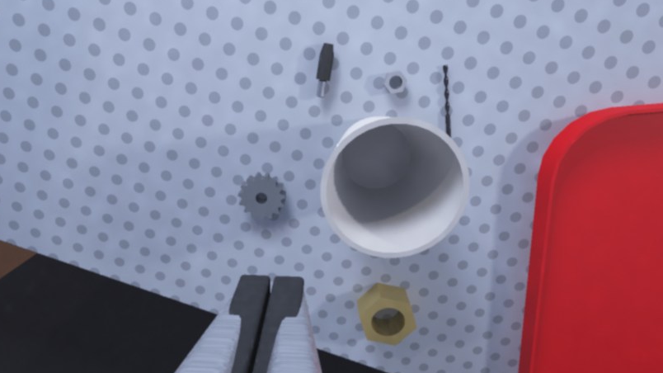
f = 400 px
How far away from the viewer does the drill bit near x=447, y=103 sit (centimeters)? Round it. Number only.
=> 26
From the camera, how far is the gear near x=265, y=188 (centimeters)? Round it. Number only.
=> 27
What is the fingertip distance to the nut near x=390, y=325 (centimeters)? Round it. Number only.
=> 24
